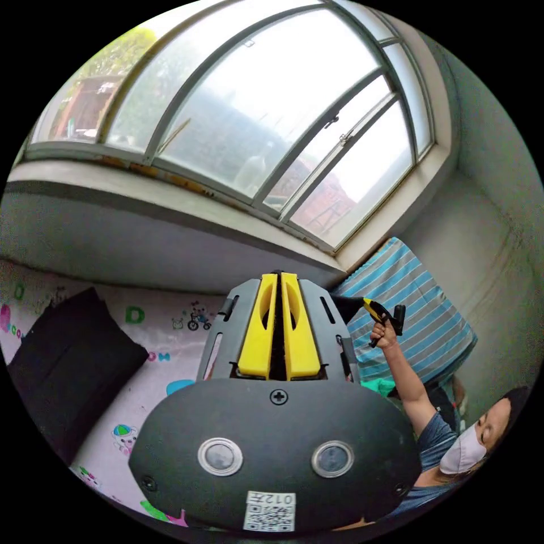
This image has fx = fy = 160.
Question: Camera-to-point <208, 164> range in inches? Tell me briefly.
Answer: Estimated at 21in.

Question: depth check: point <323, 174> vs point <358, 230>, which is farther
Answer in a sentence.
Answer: The farther one is point <358, 230>.

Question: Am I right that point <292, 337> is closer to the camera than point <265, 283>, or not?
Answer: Yes.

